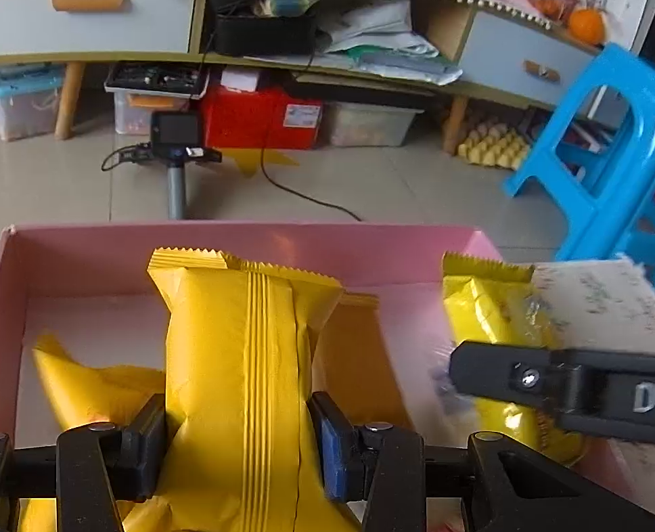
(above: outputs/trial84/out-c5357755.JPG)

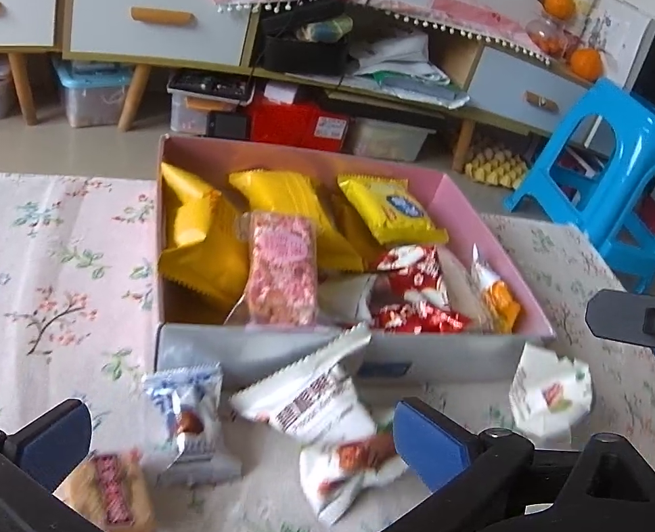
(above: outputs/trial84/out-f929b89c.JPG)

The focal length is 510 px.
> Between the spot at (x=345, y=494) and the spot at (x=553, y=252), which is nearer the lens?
Closer: the spot at (x=345, y=494)
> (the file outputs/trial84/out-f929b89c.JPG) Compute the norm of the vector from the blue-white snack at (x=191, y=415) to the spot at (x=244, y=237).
Best guess: 0.121 metres.
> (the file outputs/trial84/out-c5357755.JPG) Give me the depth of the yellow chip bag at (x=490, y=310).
About 0.171 metres.
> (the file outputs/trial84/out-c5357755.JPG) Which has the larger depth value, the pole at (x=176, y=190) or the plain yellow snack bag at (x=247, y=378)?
The pole, by depth.
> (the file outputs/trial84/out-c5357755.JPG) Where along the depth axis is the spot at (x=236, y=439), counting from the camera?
0.114 metres, roughly.
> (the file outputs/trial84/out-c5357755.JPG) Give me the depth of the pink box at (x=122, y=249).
I'd estimate 0.215 metres.
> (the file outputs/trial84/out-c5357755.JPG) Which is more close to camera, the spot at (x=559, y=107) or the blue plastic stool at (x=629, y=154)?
The blue plastic stool at (x=629, y=154) sits closer.
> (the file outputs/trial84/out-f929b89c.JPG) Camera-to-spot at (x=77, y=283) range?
The depth is 0.286 metres.
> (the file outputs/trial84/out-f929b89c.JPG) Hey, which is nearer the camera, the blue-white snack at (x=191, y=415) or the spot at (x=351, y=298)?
The blue-white snack at (x=191, y=415), it seems.
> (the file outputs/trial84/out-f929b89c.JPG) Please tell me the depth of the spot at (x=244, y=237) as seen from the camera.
It's roughly 0.305 metres from the lens.
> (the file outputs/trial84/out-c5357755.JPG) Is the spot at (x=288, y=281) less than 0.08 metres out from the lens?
no
